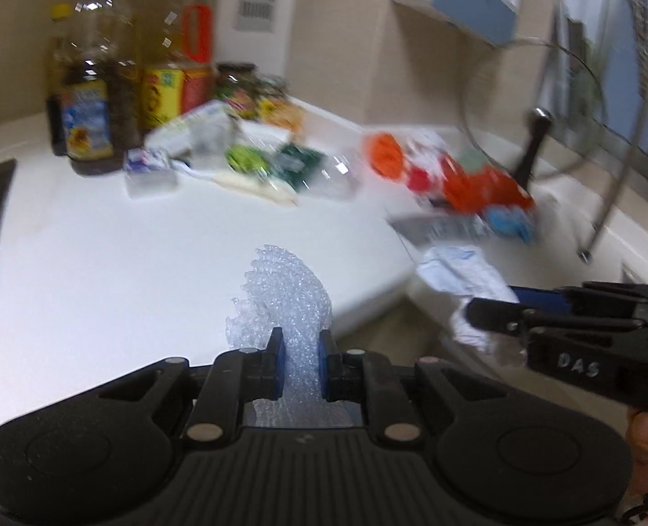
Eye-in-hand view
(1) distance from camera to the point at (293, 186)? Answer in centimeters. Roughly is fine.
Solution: 38 centimeters
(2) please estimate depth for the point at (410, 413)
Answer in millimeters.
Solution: 69 millimeters
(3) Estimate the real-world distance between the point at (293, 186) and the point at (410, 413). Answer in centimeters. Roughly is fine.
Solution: 34 centimeters
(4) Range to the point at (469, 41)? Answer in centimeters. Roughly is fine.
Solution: 50 centimeters
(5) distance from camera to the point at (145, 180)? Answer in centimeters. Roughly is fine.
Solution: 32 centimeters
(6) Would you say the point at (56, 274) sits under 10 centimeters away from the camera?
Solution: no
